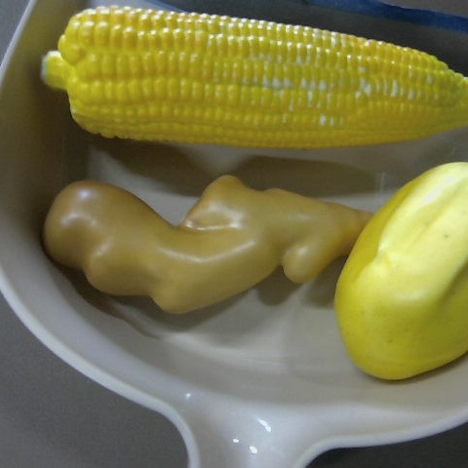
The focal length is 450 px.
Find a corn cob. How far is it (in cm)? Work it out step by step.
Pixel: (153, 75)
Edges: (264, 147), (275, 23)
Span in the image = sqrt((275 - 264)**2 + (147 - 23)**2) = 124 px
True span ~ 4.6 cm
Distance from the camera = focal length * true span / span in the image = 450 * 4.6 / 124 = 16.7 cm
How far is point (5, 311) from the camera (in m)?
0.186
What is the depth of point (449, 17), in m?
0.242
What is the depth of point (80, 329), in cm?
17.2
